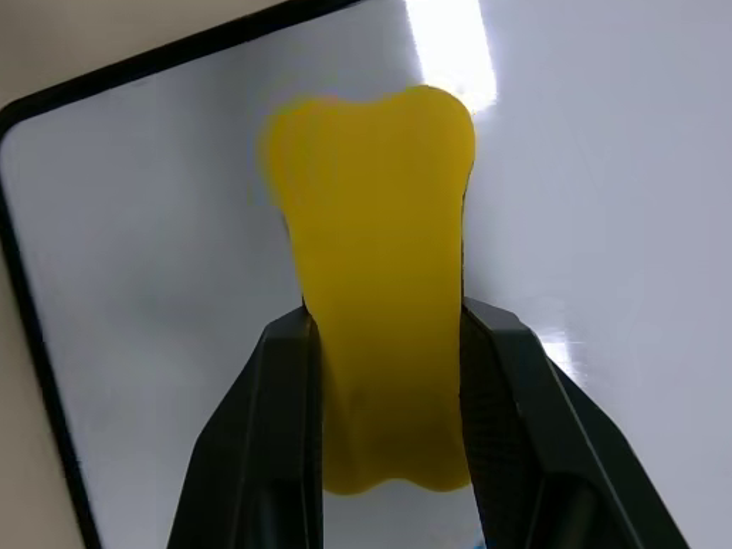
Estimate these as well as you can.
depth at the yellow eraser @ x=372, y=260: 90 millimeters
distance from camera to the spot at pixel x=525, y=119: 109 millimeters
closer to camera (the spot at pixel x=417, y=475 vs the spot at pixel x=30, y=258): the spot at pixel x=417, y=475
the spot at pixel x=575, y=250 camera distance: 112 millimeters
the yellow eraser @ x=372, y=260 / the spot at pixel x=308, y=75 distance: 45 millimeters
